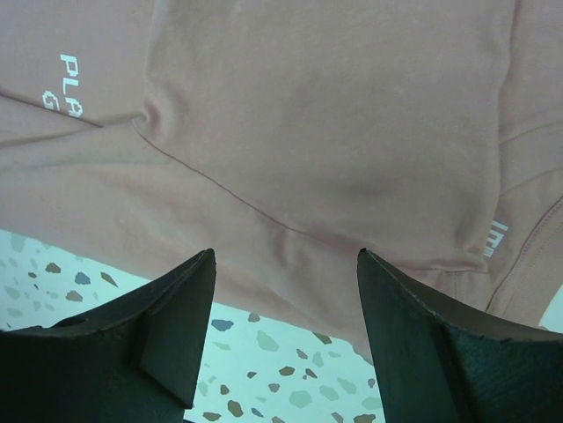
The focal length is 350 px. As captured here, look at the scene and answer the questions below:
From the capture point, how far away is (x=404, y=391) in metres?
0.091

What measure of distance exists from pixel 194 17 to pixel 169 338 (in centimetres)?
17.4

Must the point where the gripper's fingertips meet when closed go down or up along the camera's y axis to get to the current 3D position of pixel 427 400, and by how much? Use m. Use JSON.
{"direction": "down", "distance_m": 0.023}

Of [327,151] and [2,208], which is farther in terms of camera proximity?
[2,208]

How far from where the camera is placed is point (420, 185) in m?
0.184

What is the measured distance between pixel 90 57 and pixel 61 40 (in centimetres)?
2.3

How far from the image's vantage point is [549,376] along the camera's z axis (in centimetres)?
4.5

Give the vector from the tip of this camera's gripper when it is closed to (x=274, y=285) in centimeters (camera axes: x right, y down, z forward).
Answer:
(-0.9, 2.9, 8.7)

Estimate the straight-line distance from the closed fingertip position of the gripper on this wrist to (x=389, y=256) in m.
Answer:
0.082

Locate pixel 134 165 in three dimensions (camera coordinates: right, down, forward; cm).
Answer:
(-10.6, -3.6, 23.7)

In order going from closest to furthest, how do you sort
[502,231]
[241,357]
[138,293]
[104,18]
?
[138,293], [502,231], [104,18], [241,357]

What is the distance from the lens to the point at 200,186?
0.227 metres

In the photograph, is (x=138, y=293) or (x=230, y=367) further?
(x=230, y=367)

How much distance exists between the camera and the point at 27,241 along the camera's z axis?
0.991 feet

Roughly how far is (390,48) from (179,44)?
4.64 inches

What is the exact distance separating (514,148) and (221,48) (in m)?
0.160

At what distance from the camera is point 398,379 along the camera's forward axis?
3.78 inches

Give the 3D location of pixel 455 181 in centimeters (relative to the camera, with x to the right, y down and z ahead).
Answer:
(8.6, -1.9, 17.9)

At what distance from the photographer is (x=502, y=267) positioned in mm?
186

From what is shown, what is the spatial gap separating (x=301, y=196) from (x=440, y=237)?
0.268 feet

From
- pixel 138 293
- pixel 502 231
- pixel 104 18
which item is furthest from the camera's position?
pixel 104 18

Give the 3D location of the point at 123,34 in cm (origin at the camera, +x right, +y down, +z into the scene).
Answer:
(-9.9, -10.9, 20.6)

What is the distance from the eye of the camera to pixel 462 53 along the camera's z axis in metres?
0.158

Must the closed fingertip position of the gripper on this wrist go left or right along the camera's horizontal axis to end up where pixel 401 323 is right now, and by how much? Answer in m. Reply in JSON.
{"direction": "right", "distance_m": 0.032}

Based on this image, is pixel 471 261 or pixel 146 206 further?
pixel 146 206

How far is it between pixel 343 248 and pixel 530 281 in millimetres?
102

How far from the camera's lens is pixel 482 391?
0.058 metres
